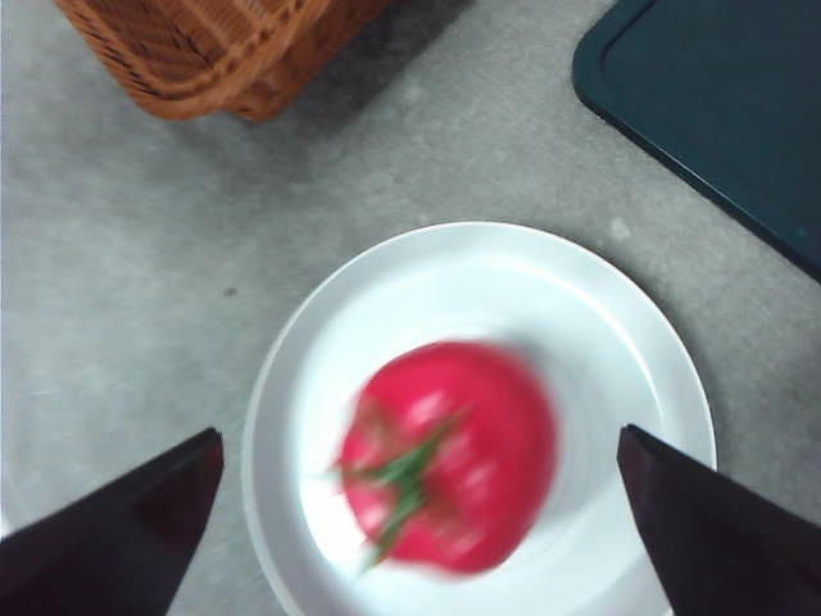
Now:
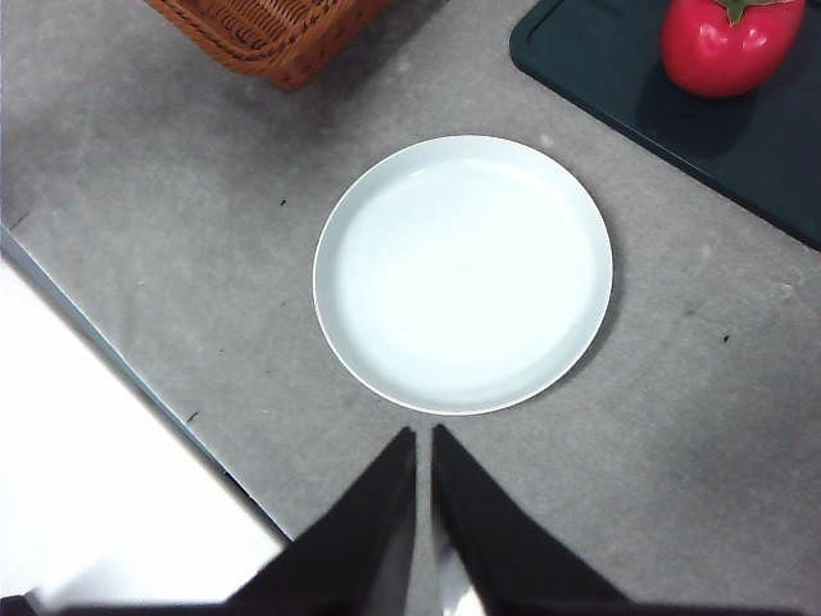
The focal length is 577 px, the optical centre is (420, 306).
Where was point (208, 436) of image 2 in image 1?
out of view
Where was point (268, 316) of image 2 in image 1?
hidden
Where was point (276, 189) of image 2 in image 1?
[223, 271]
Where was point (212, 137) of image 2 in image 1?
[148, 187]
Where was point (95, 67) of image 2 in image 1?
[22, 77]
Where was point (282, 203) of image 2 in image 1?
[230, 294]
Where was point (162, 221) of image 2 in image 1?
[76, 305]
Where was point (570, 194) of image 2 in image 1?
[651, 333]
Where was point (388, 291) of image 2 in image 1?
hidden
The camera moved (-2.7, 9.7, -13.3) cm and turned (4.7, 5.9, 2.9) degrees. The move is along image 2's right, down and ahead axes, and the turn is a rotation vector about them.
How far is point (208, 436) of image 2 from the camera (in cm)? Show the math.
Same point in image 1: out of view, so can't triangulate
Estimated depth: about 36.7 cm
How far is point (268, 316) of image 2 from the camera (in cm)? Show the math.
Same point in image 1: hidden, so can't triangulate
Estimated depth: about 38.7 cm
